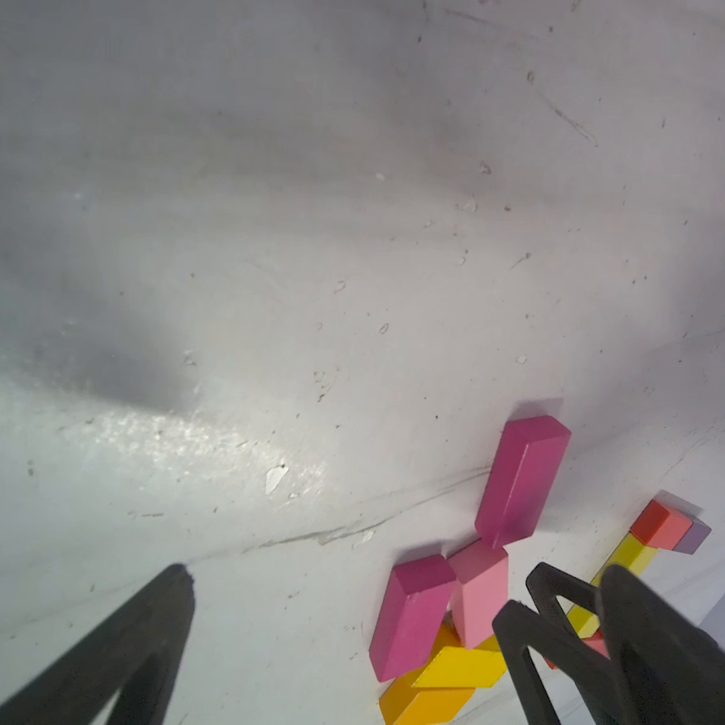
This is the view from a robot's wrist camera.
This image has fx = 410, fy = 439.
finger alignment to the yellow block at (460, 668) (m):
0.036 right and 0.174 down
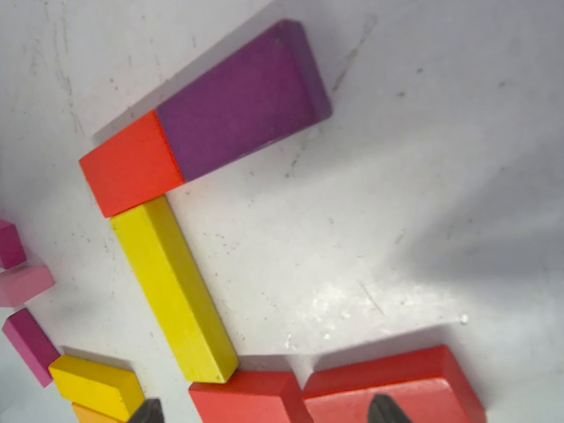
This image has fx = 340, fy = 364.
finger alignment to the dark purple block at (257, 97) (m):
0.003 left and 0.072 up
